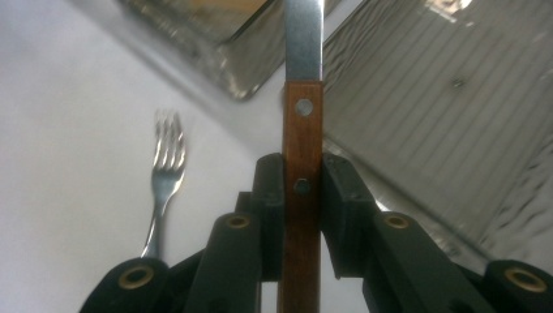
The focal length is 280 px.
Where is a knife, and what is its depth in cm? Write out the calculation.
Pixel: (298, 278)
Endpoints: (283, 156), (321, 156)
Apparent span = 321 - 283 = 38 px
Real span ≈ 1.1 cm
Distance from the camera = focal length * real span / apparent span = 280 * 1.1 / 38 = 8.1 cm
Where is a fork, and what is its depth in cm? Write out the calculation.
Pixel: (170, 158)
Endpoints: (152, 183), (179, 186)
Apparent span = sqrt((179 - 152)^2 + (186 - 183)^2) = 27 px
Real span ≈ 2.1 cm
Distance from the camera = focal length * real span / apparent span = 280 * 2.1 / 27 = 21.8 cm
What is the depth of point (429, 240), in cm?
6.1
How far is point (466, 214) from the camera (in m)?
0.198
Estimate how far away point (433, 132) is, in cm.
21.5
